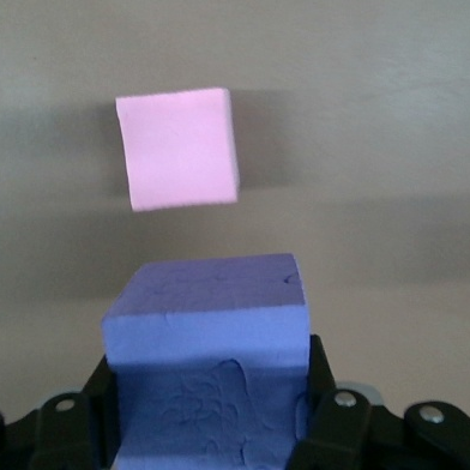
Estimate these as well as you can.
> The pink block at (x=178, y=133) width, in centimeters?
about 5.8 cm
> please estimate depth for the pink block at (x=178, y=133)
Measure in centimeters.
about 24.8 cm
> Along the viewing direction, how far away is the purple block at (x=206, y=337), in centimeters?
about 12.6 cm
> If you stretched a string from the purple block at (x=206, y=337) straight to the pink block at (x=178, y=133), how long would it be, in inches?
about 5.6 in
